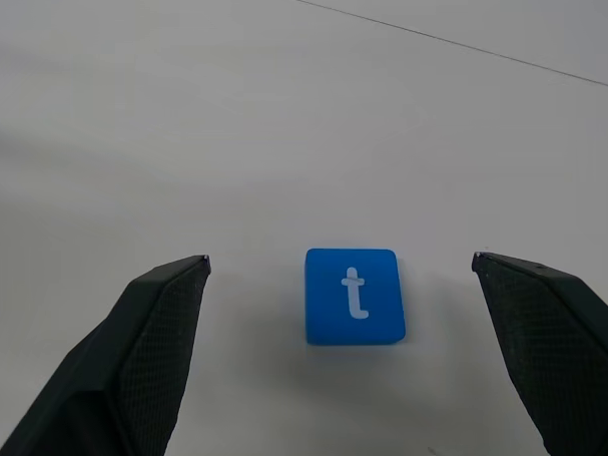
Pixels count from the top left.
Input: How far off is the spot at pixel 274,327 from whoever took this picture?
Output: 13.1 centimetres
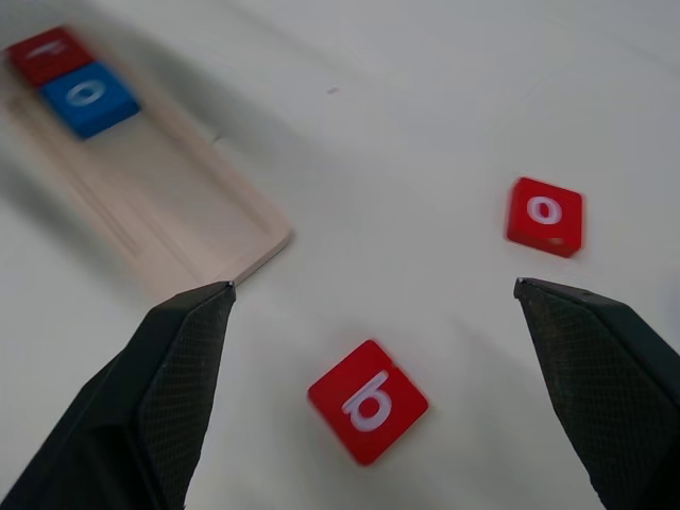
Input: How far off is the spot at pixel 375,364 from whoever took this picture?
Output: 14.8 centimetres
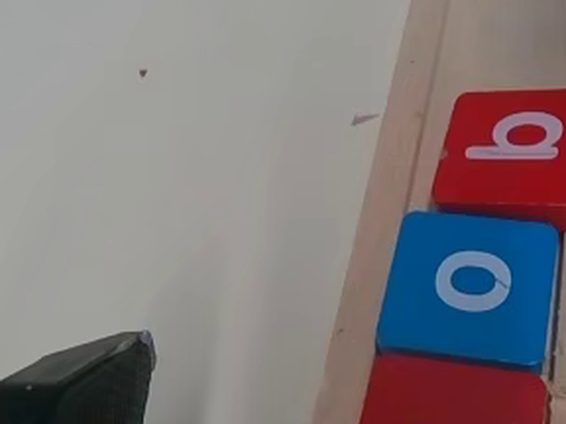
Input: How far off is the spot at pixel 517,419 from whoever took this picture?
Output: 11.4 centimetres
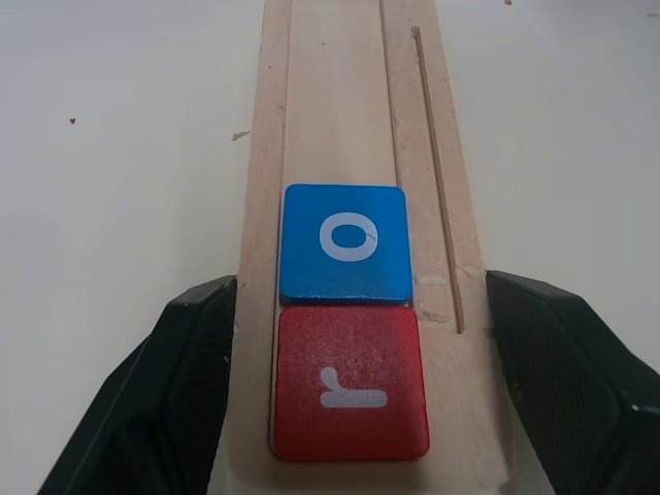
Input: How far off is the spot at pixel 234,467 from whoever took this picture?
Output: 8.0 centimetres
